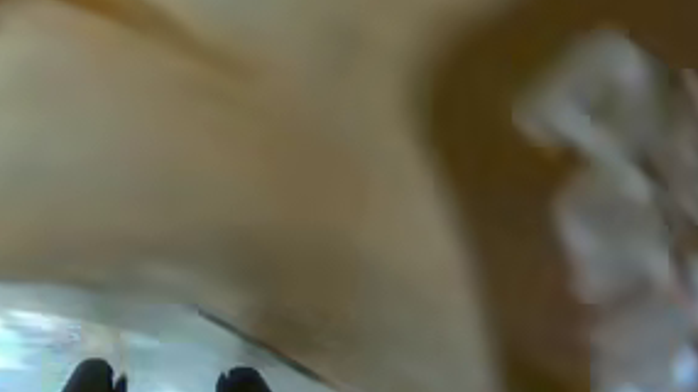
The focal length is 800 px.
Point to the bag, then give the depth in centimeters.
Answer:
[270, 45], 10.6 centimeters

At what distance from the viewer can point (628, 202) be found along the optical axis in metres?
0.113

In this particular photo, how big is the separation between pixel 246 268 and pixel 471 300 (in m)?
0.032

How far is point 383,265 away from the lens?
4.59 inches

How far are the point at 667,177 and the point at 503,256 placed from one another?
0.023m

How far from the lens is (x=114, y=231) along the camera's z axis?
0.354 feet

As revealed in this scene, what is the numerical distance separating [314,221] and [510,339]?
0.108ft

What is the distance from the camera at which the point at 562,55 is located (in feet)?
0.350

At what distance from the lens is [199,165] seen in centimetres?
10.8

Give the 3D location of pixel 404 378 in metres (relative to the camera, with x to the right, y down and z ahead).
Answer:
(0.007, 0.026, 0.122)

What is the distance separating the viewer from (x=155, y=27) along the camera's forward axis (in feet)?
0.344

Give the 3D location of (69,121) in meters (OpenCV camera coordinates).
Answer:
(-0.038, -0.010, 0.104)

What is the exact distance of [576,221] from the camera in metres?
0.115

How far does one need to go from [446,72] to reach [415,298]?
0.032m

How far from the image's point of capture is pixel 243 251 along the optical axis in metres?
0.112
